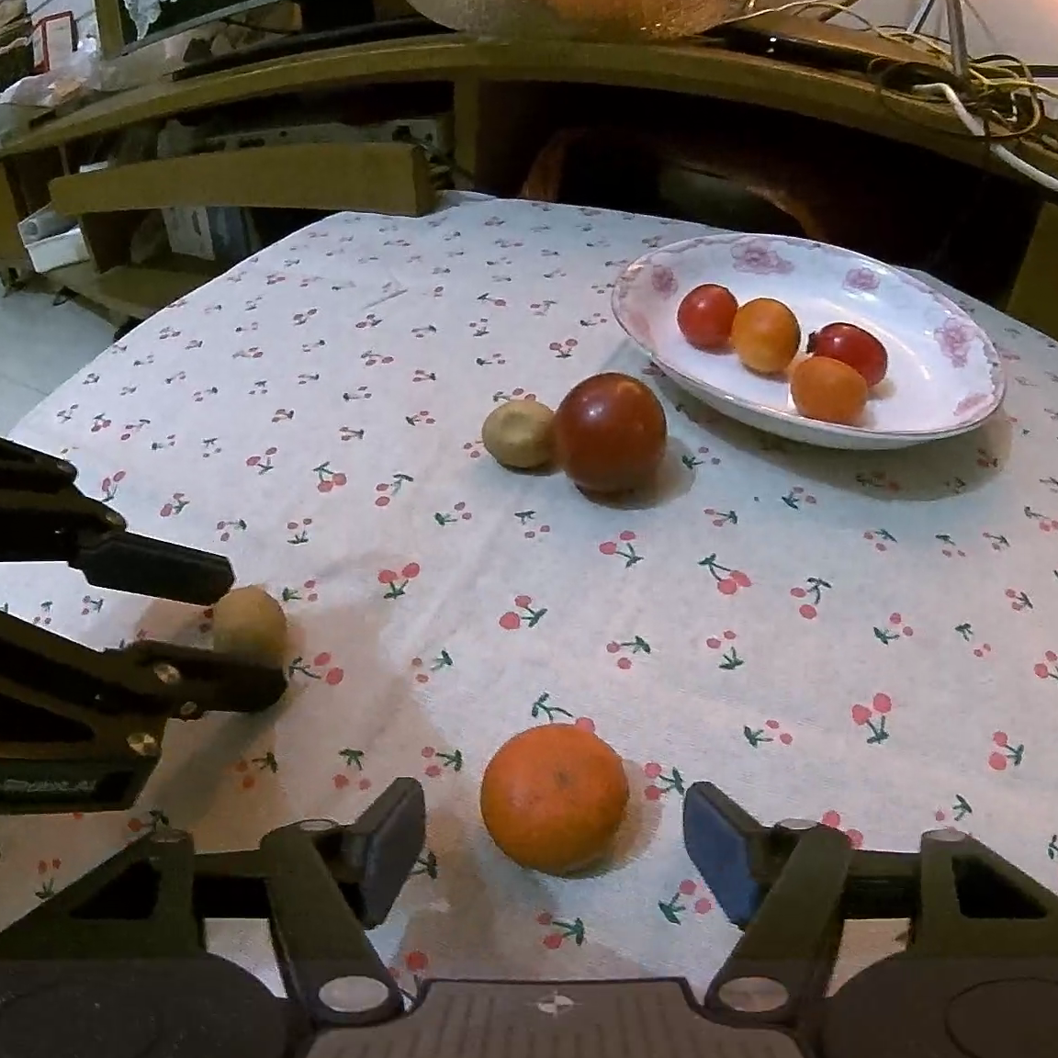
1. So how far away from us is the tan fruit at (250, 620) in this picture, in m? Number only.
0.19
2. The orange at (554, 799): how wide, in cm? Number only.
3
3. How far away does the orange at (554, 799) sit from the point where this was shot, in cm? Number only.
13
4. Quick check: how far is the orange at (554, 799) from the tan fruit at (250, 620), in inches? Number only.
4
